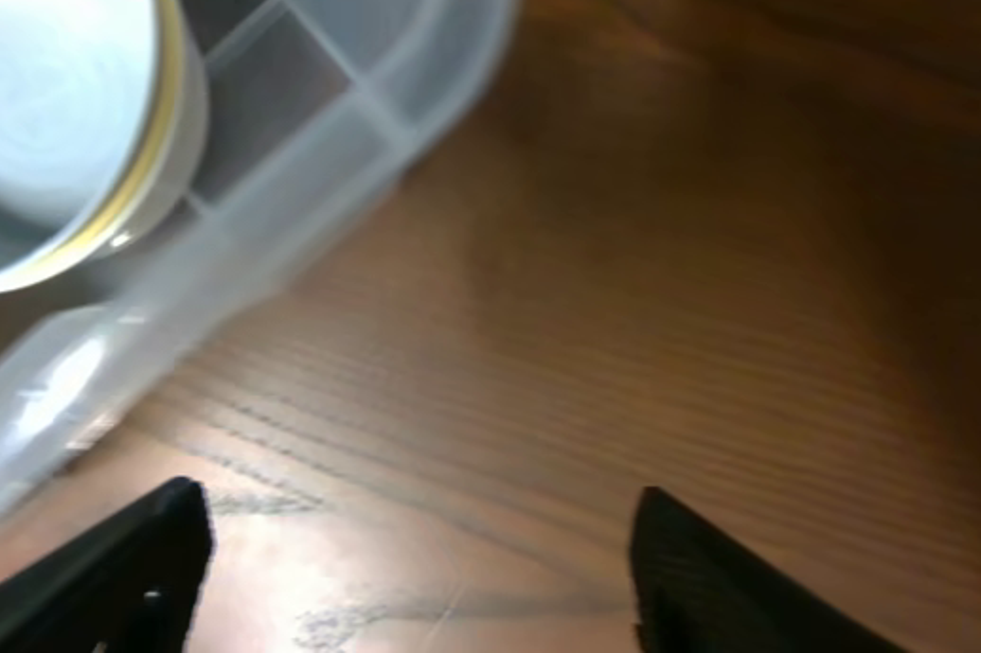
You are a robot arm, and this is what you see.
Aligning the fingers with the container at (x=351, y=55), as seen in the wrist camera, takes a vertical move of 63 mm up.
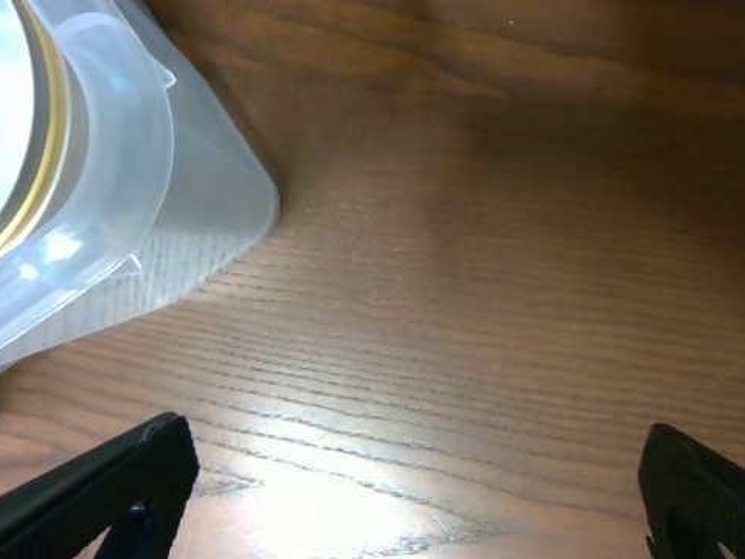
Aligning the fingers with the container at (x=132, y=142), as seen in the wrist camera, takes a vertical move of 56 mm up.
